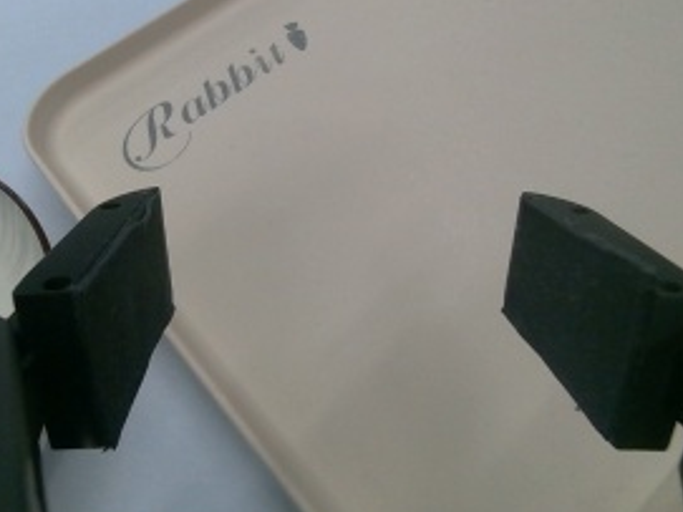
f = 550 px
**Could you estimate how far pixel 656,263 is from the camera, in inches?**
3.2 in.

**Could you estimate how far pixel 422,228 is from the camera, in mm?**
193 mm.

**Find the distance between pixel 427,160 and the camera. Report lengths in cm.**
20.8 cm.

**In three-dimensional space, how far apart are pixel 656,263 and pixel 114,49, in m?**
0.236 m.

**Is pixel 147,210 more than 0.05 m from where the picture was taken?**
Yes.

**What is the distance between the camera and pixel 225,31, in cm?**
25.2 cm.

